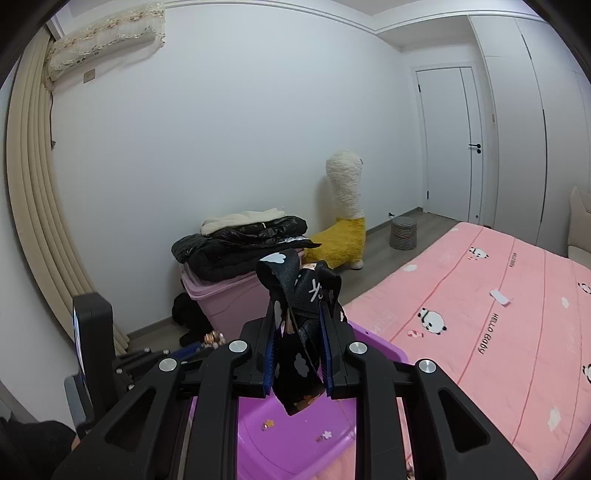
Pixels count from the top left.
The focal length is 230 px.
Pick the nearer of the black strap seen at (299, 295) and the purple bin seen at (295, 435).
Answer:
black strap
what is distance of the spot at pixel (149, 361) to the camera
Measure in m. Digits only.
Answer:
0.18
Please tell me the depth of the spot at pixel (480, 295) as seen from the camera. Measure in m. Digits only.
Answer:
0.64
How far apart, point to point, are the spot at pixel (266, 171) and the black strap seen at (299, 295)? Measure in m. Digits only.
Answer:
1.57
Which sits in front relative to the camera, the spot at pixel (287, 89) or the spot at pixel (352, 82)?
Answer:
spot at pixel (287, 89)
